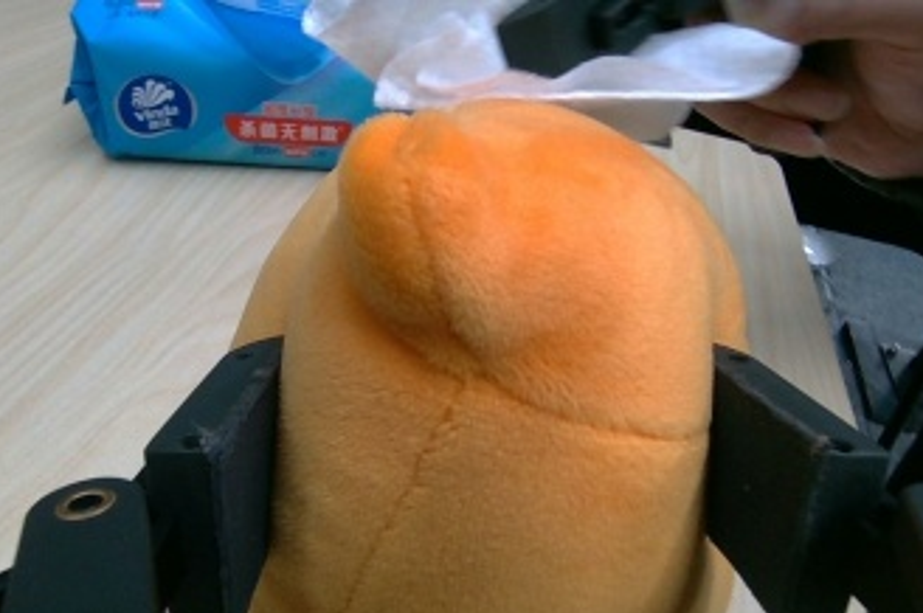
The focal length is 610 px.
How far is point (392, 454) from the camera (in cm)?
7.1
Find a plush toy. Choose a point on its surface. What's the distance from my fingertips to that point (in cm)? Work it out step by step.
Where the fingertips would meet: at (483, 372), depth ≈ 11.2 cm
Plush toy: at (499, 288), depth ≈ 6.7 cm
Ahead = object depth − fingertip depth = 6.7 − 11.2 = -4.5 cm
Right of the fingertips ≈ -0.2 cm
Down from the fingertips ≈ -1.2 cm
Straight-line distance = √(ahead² + right² + down²) = √((-4.5)² + (-0.2)² + (-1.2)²) = 4.7 cm
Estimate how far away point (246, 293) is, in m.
0.246
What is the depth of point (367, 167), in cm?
6.9
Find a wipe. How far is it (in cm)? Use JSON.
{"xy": [420, 43], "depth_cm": 12.5}
